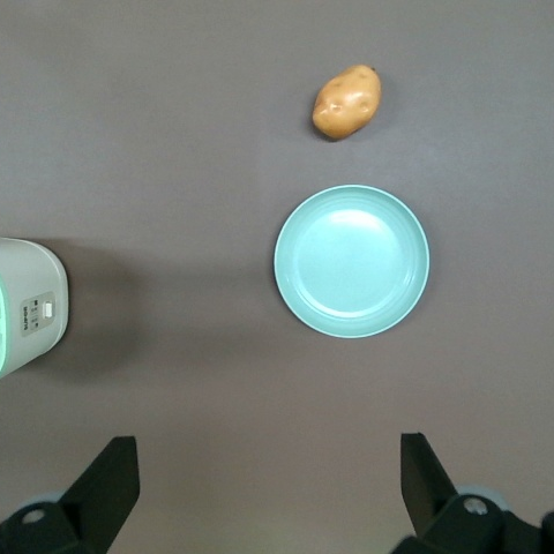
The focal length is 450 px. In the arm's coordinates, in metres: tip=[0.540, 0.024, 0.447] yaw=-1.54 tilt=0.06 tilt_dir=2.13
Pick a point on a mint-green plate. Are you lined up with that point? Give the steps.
Mint-green plate: at (352, 261)
Spot straight below the gripper: (312, 265)
Offset right in the image ≈ 0.054 m
Offset up in the image ≈ 0.004 m
Image right, in the arm's axes = (cos(yaw), sin(yaw)) = (cos(-1.54), sin(-1.54)) = (0.031, -1.000)
Image up, in the arm's axes = (-sin(yaw), cos(yaw)) = (1.000, 0.031)
Move = offset right * image right + offset up * image up = 0.054 * (0.031, -1.000) + 0.004 * (1.000, 0.031) = (0.006, -0.054) m
Target = tip + move = (0.540, 0.024) + (0.006, -0.054) = (0.546, -0.030) m
Distance to move = sqrt(0.006^2 + (-0.054)^2) = 0.054 m
Lined up (within 0.02 m)? 0.054 >= 0.02, so no
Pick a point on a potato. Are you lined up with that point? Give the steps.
Potato: at (347, 102)
Spot straight below the gripper: (312, 265)
Offset right in the image ≈ 0.047 m
Offset up in the image ≈ 0.198 m
Image right, in the arm's axes = (cos(yaw), sin(yaw)) = (cos(-1.54), sin(-1.54)) = (0.031, -1.000)
Image up, in the arm's axes = (-sin(yaw), cos(yaw)) = (1.000, 0.031)
Move = offset right * image right + offset up * image up = 0.047 * (0.031, -1.000) + 0.198 * (1.000, 0.031) = (0.199, -0.041) m
Target = tip + move = (0.540, 0.024) + (0.199, -0.041) = (0.739, -0.017) m
Distance to move = sqrt(0.199^2 + (-0.041)^2) = 0.203 m
Lined up (within 0.02 m)? 0.203 >= 0.02, so no
